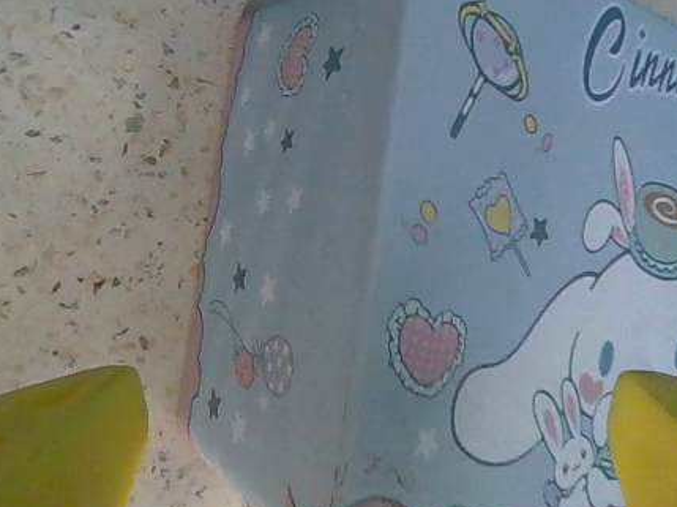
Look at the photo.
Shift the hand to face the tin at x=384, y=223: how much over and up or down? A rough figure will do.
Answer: 0 centimeters to the right, then 2 centimeters up.
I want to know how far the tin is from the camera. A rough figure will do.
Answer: 10 centimeters.
